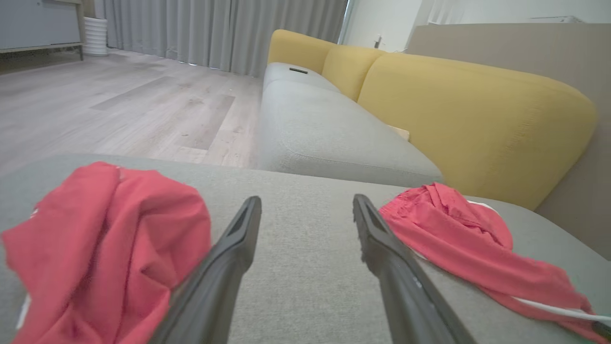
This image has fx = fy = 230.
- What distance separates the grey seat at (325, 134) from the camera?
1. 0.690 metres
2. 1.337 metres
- 1
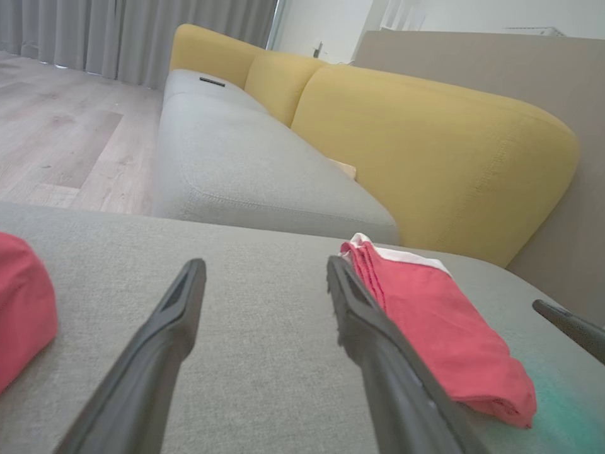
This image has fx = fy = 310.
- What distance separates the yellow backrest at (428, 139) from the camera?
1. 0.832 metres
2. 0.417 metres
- 1
